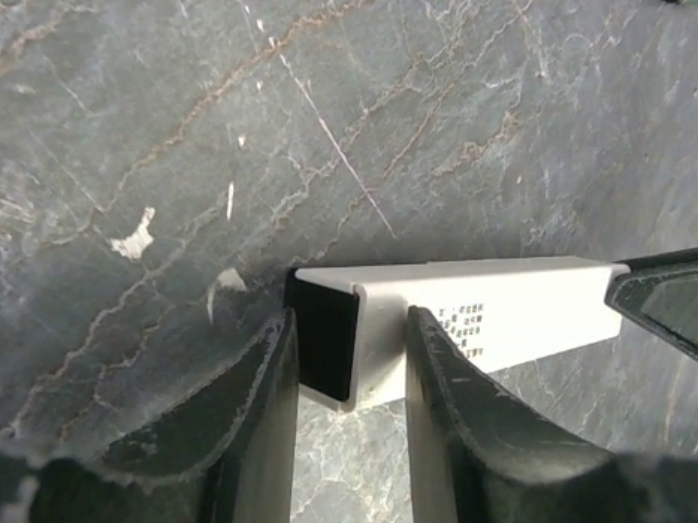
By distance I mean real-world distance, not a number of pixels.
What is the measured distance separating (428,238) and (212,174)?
7.8cm

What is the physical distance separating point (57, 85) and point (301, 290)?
0.217ft

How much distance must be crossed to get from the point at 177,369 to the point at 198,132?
0.049 metres

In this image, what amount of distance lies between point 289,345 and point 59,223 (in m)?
0.046

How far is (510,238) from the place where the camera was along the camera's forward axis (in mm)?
227

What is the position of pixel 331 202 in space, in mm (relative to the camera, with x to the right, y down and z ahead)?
(-4, -15, 161)

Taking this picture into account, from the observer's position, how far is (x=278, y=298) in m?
0.153

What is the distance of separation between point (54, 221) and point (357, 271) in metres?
0.068

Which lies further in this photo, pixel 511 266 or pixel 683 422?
pixel 683 422

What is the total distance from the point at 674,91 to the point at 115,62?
29.9 cm

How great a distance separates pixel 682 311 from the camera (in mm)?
231

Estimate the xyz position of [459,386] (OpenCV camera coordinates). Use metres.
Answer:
(0.017, 0.019, 0.098)

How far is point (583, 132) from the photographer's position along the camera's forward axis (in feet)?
0.837

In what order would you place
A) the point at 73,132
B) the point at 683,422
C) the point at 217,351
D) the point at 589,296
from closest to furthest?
the point at 73,132
the point at 217,351
the point at 589,296
the point at 683,422

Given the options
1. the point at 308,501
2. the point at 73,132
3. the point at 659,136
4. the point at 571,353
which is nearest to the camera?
the point at 73,132

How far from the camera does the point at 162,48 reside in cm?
12.1

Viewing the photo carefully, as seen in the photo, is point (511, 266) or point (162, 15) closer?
point (162, 15)

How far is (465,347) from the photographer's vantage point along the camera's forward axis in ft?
0.558

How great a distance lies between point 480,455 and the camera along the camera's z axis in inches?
2.70

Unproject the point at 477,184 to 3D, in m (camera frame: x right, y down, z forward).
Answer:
(0.041, -0.025, 0.206)

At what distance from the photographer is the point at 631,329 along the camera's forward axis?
0.333 meters

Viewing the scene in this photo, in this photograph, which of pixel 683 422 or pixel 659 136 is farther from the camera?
pixel 683 422

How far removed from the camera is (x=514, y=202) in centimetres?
22.5
